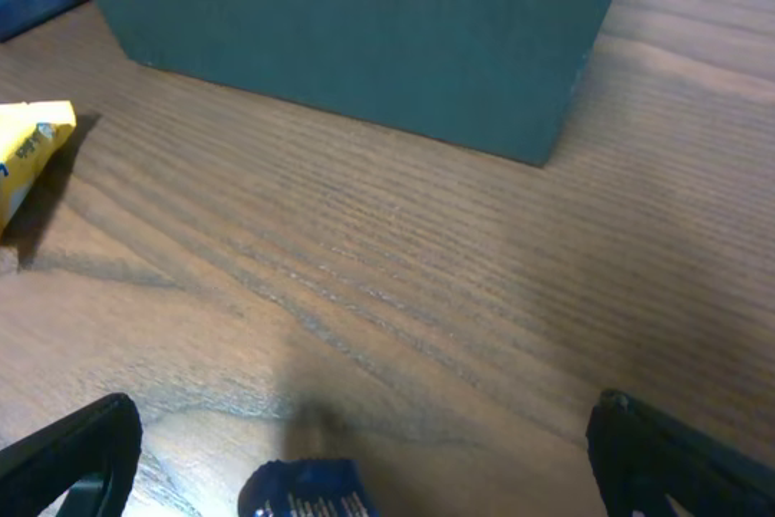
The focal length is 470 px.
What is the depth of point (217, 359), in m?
0.156
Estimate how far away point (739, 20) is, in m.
0.218
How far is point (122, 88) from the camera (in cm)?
22.1
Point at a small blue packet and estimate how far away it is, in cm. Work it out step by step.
Position in the image: (315, 493)
Edges: (243, 488), (363, 488)
Size in pixels = 363 − 243 = 120 px
Physical size ≈ 3.2 cm
Depth = focal length × physical size ÷ size in pixels = 470 × 3.2 ÷ 120 = 12.5 cm
